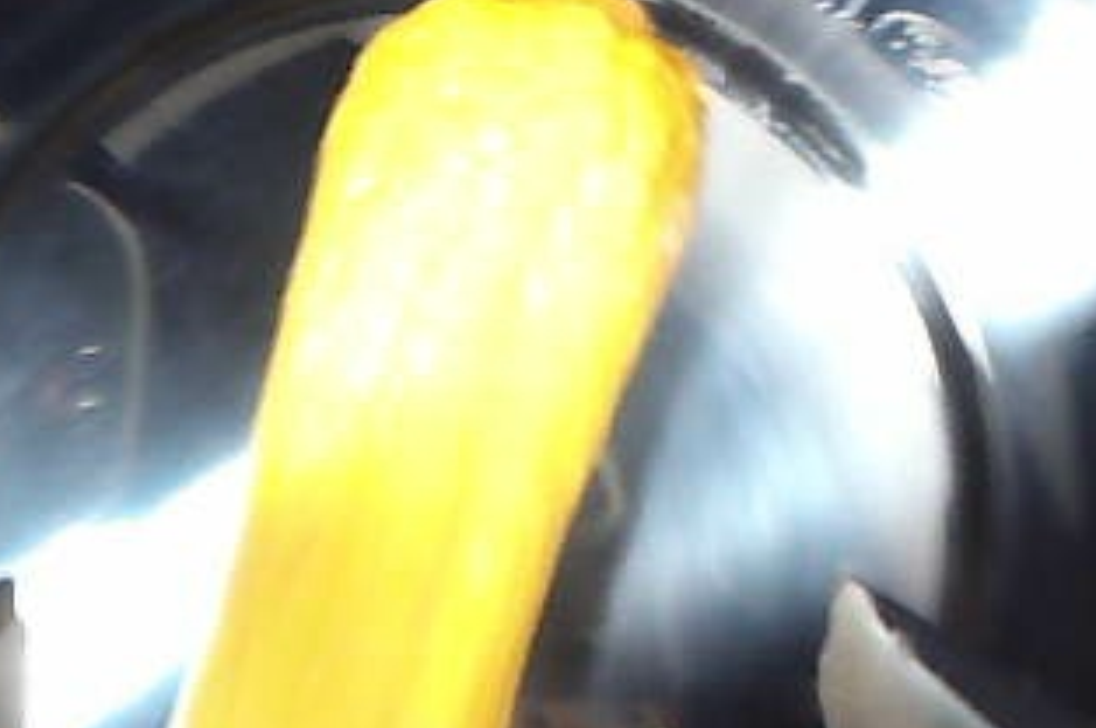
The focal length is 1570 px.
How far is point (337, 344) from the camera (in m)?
0.15
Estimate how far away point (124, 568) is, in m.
0.20
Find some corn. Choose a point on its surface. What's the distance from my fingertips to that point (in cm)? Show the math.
Where the fingertips would meet: pixel (429, 618), depth ≈ 13.4 cm
Corn: pixel (509, 162), depth ≈ 14.6 cm
Ahead = object depth - fingertip depth = 14.6 - 13.4 = 1.2 cm
Right of the fingertips ≈ 0.7 cm
Down from the fingertips ≈ -4.0 cm
Straight-line distance = √(ahead² + right² + down²) = √(1.2² + 0.7² + (-4.0)²) = 4.2 cm
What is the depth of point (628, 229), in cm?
14.6
